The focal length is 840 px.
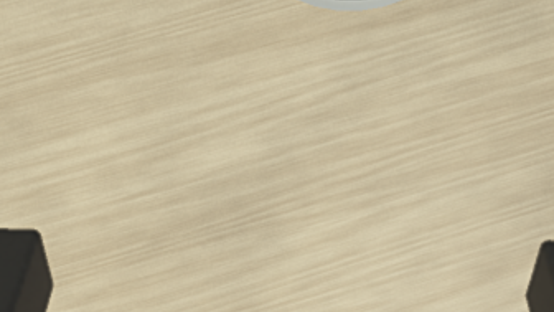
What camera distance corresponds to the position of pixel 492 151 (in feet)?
1.111

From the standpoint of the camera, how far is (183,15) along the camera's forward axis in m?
0.291

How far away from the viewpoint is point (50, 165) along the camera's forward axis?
307 millimetres

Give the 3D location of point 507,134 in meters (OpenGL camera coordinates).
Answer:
(0.092, 0.009, -0.336)

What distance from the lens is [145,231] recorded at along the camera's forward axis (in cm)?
32.6

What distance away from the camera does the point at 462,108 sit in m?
0.327

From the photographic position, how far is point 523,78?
32.7cm

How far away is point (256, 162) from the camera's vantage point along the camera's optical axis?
0.322 metres

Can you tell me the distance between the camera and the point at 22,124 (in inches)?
11.74

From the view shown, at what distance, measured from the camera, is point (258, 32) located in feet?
0.980
